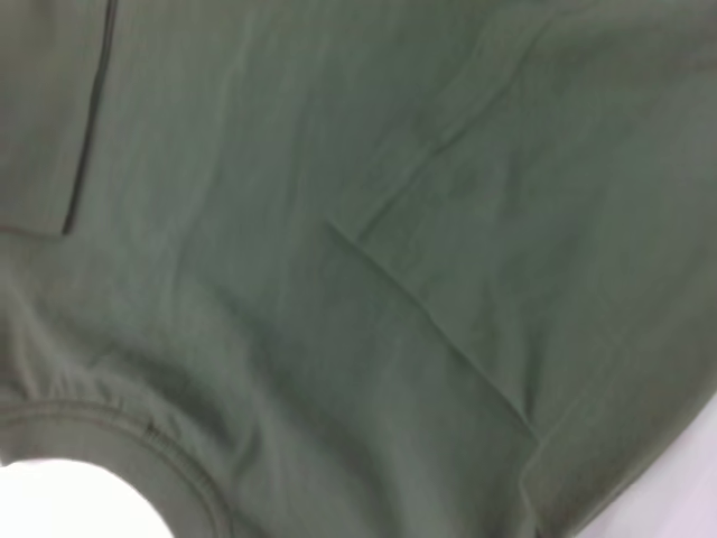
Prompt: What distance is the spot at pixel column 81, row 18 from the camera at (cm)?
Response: 38.1 cm.

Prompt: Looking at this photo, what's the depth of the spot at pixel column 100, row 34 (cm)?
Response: Maybe 37.3 cm.

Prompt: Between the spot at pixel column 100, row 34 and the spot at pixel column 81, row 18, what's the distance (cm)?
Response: Roughly 1.9 cm in a straight line.

